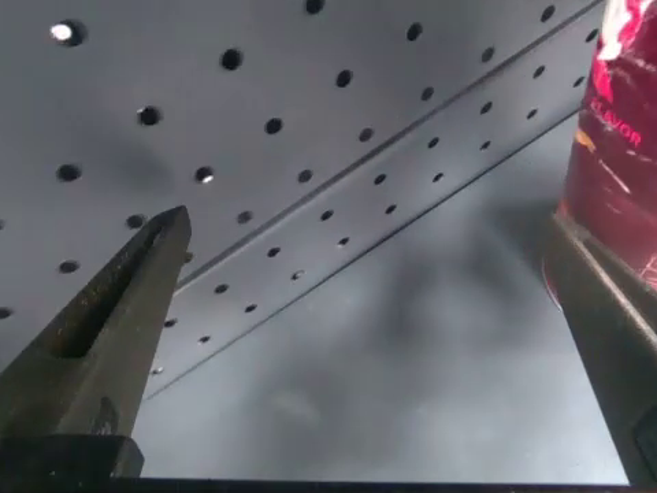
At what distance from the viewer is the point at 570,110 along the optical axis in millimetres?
214

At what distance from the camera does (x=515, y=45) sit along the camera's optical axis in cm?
16.6

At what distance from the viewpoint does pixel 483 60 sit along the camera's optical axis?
16.2 centimetres

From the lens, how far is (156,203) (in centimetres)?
13.5

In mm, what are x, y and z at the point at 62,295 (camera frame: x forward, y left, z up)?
(144, 85, -16)

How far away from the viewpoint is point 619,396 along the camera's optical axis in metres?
0.088

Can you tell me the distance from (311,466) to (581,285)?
12.6 cm

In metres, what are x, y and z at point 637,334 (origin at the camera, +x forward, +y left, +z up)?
(0.083, -0.057, -0.016)

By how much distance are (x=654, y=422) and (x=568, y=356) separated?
10.1 centimetres

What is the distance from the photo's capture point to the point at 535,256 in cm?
19.2

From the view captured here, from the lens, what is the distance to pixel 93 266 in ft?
0.463

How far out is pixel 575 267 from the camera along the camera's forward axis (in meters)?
0.103

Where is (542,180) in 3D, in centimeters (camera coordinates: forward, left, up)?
(20.7, -9.8, 3.0)

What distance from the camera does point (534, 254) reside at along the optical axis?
193 mm
